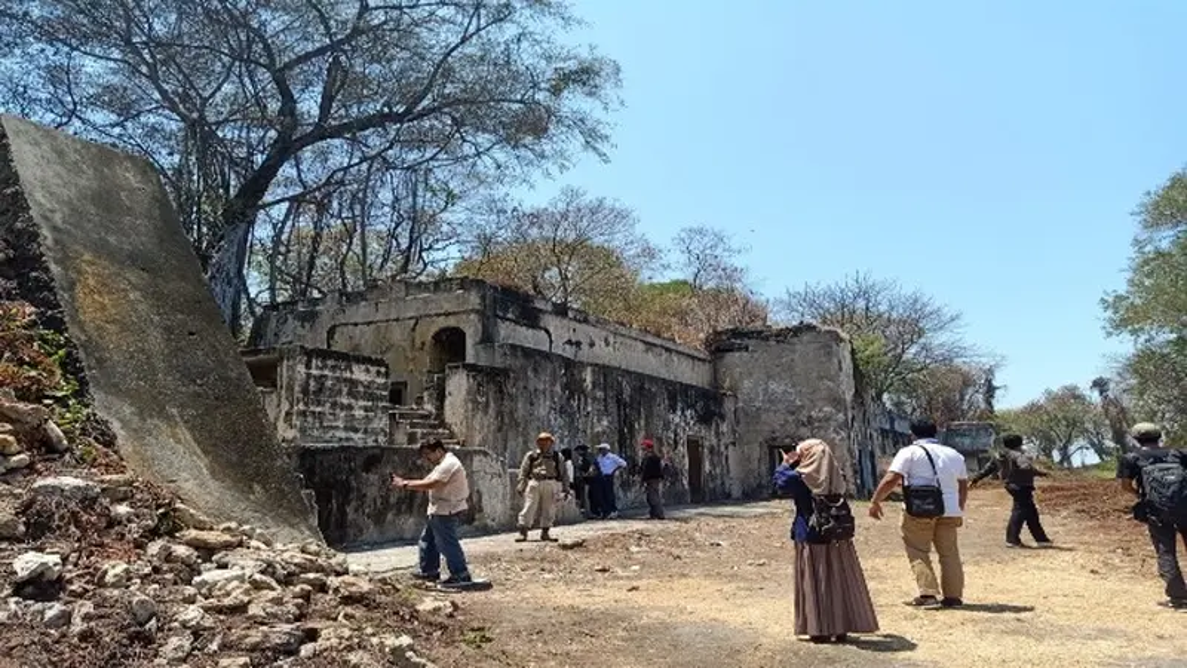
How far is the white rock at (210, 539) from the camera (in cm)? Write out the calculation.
Edges: (179, 537), (242, 541)
Actual span ~ 36.3 cm
Span in the image = sqrt((242 - 179)**2 + (541 - 537)**2) = 63 px
Focal length ~ 900 px
Depth = focal length * actual span / span in the image = 900 * 36.3 / 63 = 518.6 cm
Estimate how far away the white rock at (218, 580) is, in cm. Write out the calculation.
Edges: (194, 587), (241, 570)
Actual span ~ 25.7 cm
Span in the image = sqrt((241 - 194)**2 + (587 - 570)**2) = 50 px
Depth = focal length * actual span / span in the image = 900 * 25.7 / 50 = 462.6 cm
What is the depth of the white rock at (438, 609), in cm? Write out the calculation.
Edges: (415, 606), (457, 611)
Actual span ~ 27.4 cm
Span in the image = sqrt((457 - 415)**2 + (611 - 606)**2) = 42 px
Depth = focal length * actual span / span in the image = 900 * 27.4 / 42 = 587.1 cm
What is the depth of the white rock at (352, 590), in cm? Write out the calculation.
Edges: (329, 588), (375, 588)
Actual span ~ 27.1 cm
Span in the image = 375 - 329 = 46 px
Depth = focal length * actual span / span in the image = 900 * 27.1 / 46 = 530.2 cm
